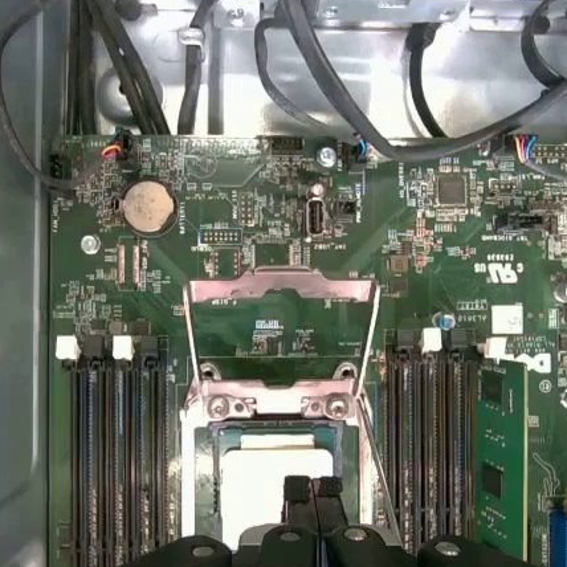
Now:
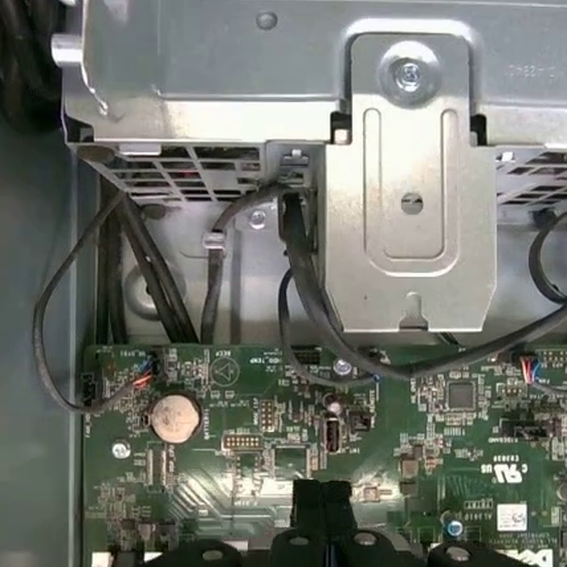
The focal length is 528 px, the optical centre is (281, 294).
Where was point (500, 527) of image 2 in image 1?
[495, 330]
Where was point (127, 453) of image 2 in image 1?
[97, 248]
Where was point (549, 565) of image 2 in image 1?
[546, 369]
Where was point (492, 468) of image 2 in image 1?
[485, 267]
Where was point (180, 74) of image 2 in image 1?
out of view
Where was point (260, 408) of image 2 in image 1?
[239, 201]
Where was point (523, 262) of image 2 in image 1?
[515, 66]
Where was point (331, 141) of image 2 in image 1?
out of view
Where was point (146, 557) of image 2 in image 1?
[115, 346]
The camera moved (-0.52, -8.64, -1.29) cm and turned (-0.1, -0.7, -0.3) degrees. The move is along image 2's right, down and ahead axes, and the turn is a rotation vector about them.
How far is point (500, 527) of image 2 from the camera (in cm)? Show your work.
Match in image 1: (495, 330)
Lens distortion: small
With the camera's turn undone = (495, 330) rotated by (0.1, 0.7, 0.3) degrees = (502, 330)
Shift in y = 330 - 527 = -197 px
Pixels from centre = 330 - 294 = 36 px
Depth = (focal length * move down - pixels from centre * move ahead) / shift = (528 * (-8.64) - 36 * (-1.29)) / (-197) = (-4561.92 - (-46.44)) / (-197) = -4515.48 / (-197) = 22.9 cm
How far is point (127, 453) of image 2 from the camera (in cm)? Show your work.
Match in image 1: (97, 248)
Lens distortion: small
With the camera's turn undone = (97, 248) rotated by (0.1, 0.7, 0.3) degrees = (104, 246)
Shift in y = 246 - 453 = -207 px
Pixels from centre = 246 - 294 = -48 px
Depth = (focal length * move down - pixels from centre * move ahead) / shift = (528 * (-8.64) - (-48) * (-1.29)) / (-207) = (-4561.92 - 61.92) / (-207) = -4623.84 / (-207) = 22.3 cm
